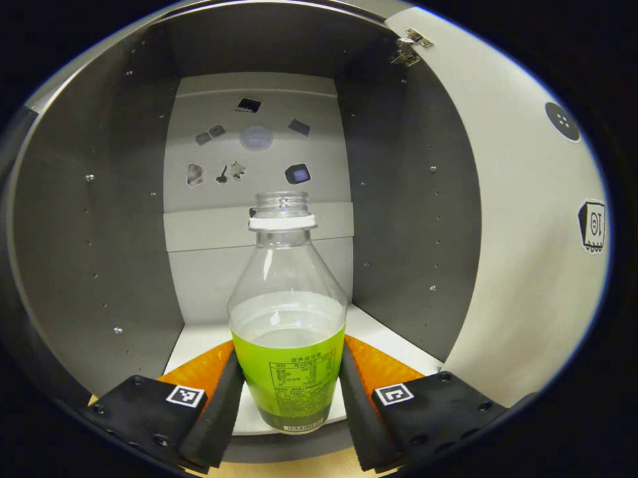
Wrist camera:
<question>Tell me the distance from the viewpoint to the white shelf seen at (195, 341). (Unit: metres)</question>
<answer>around 0.266m</answer>
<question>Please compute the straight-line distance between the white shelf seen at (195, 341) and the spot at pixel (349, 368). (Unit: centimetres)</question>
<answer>around 29.9cm</answer>
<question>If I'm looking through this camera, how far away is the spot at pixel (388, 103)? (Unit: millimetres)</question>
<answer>around 251mm</answer>
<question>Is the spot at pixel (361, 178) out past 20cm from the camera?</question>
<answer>yes</answer>
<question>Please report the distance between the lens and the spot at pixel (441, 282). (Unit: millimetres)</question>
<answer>around 221mm</answer>
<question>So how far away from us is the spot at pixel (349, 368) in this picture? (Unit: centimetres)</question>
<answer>around 9.3cm</answer>
